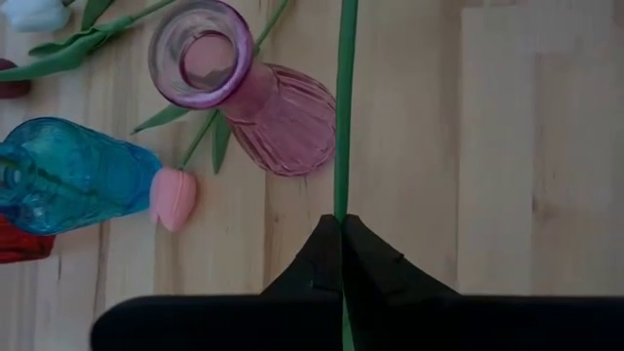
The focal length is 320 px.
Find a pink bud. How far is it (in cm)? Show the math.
Position in the image: (174, 185)
Opposite edges: (166, 227), (178, 170)
Span in pixels = √((178 - 166)² + (227 - 170)²) = 58 px
Physical span ≈ 4.4 cm
Distance from the camera = focal length · physical span / span in pixels = 320 · 4.4 / 58 = 24.3 cm
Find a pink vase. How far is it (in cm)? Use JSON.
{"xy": [193, 43], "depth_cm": 10.2}
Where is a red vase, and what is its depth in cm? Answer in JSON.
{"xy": [24, 247], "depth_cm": 25.6}
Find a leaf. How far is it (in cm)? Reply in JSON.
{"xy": [159, 121], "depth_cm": 24.6}
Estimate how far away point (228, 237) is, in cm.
24.7
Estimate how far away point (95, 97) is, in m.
0.271
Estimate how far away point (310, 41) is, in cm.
24.0
